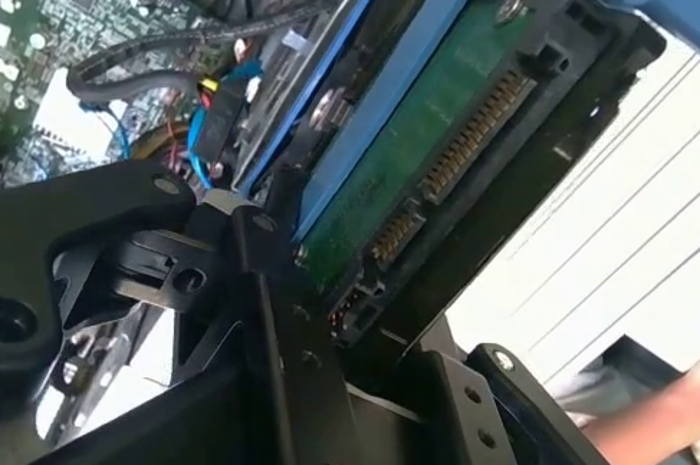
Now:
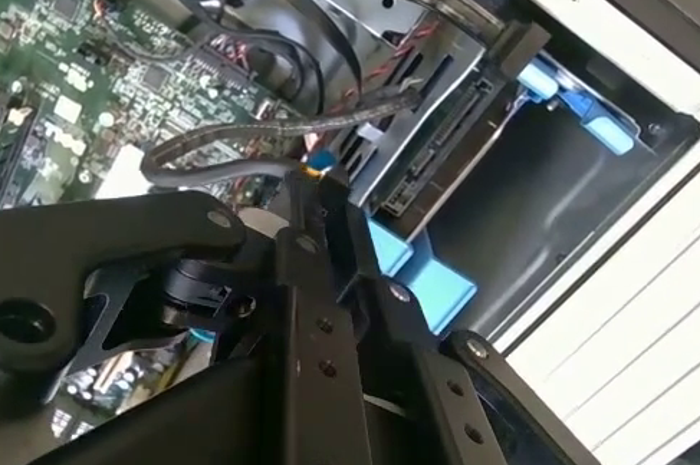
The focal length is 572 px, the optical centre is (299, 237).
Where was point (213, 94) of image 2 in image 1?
[144, 13]
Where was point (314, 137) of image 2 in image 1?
[241, 47]
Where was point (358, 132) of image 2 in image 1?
[283, 42]
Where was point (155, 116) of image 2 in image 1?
[88, 38]
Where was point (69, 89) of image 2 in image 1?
out of view
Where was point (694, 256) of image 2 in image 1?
[613, 164]
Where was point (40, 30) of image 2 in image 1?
out of view
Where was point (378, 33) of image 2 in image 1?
out of view
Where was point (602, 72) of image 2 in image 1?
out of view
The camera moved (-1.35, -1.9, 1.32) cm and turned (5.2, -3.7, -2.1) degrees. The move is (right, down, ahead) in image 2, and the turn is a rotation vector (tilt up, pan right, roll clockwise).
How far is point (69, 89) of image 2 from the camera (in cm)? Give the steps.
In image 1: out of view, so can't triangulate
Estimated depth ≈ 32.8 cm
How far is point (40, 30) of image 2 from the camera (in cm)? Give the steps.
In image 1: out of view, so can't triangulate
Estimated depth ≈ 31.5 cm
